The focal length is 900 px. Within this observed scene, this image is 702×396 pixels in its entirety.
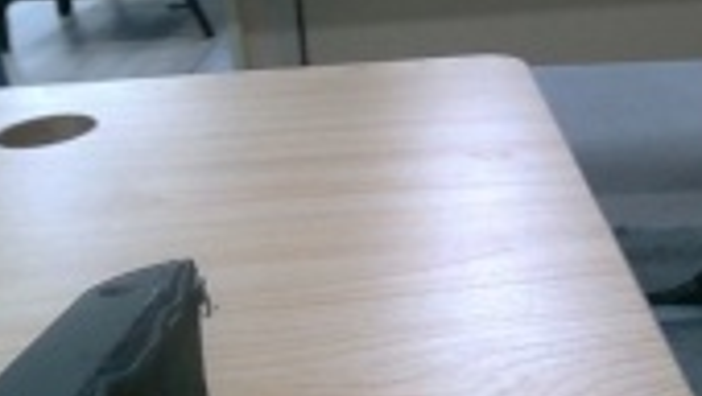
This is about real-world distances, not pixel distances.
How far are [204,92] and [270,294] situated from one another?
238 mm

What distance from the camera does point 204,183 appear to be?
15.16 inches

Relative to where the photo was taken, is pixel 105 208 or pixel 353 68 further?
pixel 353 68

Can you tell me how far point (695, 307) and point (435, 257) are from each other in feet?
4.28

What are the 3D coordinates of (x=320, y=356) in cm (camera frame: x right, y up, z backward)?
(-0.8, -4.5, -25.5)

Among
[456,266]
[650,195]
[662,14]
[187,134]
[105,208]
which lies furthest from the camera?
[650,195]

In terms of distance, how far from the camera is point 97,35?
375.8 cm

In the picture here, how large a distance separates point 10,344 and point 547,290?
164 millimetres

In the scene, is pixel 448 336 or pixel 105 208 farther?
pixel 105 208

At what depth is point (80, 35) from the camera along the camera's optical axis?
3.78m

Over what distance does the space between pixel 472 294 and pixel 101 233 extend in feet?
0.49

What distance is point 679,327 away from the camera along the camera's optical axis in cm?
141.8

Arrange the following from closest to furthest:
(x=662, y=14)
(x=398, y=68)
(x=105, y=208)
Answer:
(x=105, y=208), (x=398, y=68), (x=662, y=14)

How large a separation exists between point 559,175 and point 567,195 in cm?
2.2

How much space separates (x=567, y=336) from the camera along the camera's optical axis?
9.96 inches

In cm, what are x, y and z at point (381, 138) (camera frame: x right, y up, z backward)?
(1.5, 2.7, -41.7)

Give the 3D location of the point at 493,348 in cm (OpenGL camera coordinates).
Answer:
(4.1, -4.3, -25.1)

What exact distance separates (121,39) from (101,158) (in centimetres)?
334.2

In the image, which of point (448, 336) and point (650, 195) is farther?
point (650, 195)

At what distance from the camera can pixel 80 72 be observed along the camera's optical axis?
3.23 m

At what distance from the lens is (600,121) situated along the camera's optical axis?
7.868 ft

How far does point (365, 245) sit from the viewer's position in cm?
31.8

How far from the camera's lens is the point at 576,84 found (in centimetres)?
272.1
